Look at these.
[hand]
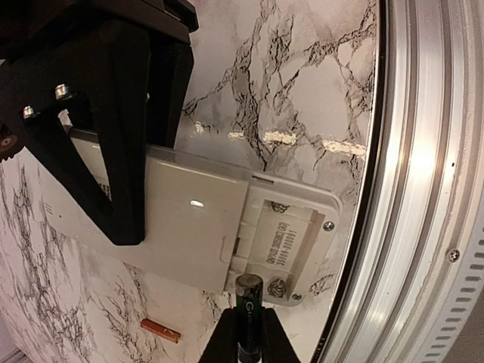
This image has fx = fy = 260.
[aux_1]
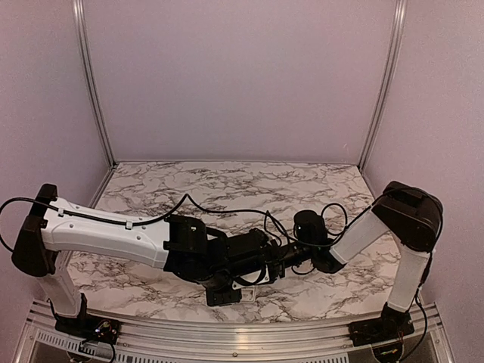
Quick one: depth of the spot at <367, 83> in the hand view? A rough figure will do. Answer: approx. 15 centimeters
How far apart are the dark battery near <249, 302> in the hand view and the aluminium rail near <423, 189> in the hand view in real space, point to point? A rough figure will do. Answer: approx. 14 centimeters
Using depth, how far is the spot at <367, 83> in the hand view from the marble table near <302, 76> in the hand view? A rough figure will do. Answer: approx. 4 centimeters
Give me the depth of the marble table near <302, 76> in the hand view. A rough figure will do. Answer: approx. 16 centimeters
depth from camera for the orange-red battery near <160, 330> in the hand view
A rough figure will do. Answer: approx. 22 centimeters
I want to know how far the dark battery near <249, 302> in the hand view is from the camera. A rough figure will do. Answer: approx. 8 centimeters
